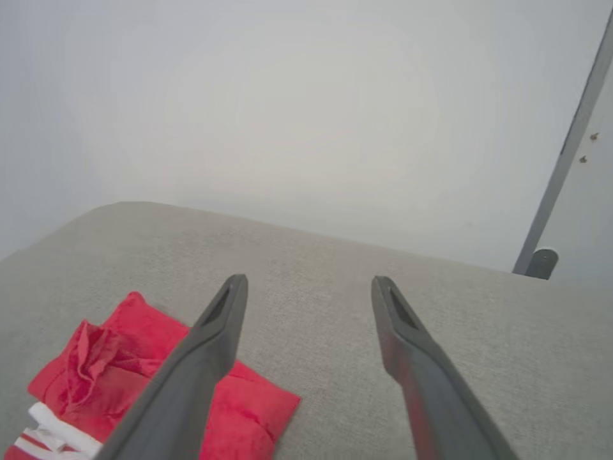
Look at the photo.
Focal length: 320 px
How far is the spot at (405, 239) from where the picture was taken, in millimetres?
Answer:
674 mm.
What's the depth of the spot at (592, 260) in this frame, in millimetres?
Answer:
594 mm.
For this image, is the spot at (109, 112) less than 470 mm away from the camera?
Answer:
No.
